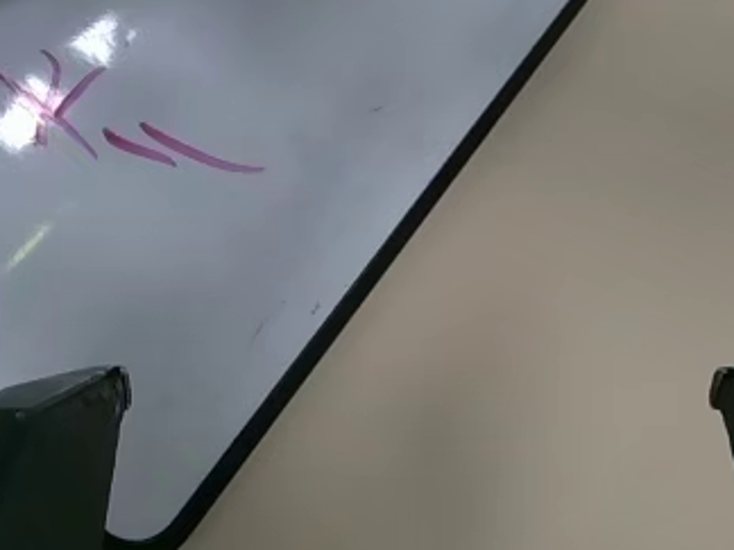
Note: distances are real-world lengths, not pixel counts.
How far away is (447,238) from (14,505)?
0.578 ft

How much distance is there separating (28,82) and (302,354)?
7.6cm

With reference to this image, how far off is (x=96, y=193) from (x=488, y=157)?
4.48 inches

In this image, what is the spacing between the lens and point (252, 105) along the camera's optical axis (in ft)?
0.634

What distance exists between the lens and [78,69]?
0.573ft

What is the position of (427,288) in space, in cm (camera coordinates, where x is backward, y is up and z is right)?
(-22.9, -0.4, 1.5)

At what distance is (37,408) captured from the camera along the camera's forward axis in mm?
77

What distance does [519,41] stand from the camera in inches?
9.27

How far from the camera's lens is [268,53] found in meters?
0.197

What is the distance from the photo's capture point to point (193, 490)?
173 millimetres

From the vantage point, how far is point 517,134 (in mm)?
249

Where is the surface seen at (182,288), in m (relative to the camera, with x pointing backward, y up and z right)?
(-0.179, -0.003, -0.037)

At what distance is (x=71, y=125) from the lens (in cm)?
17.3

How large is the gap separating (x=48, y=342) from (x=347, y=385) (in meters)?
0.076

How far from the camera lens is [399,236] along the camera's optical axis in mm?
207

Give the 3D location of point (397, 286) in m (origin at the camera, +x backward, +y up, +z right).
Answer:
(-0.229, -0.003, 0.008)

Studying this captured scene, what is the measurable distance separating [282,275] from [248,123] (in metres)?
0.033
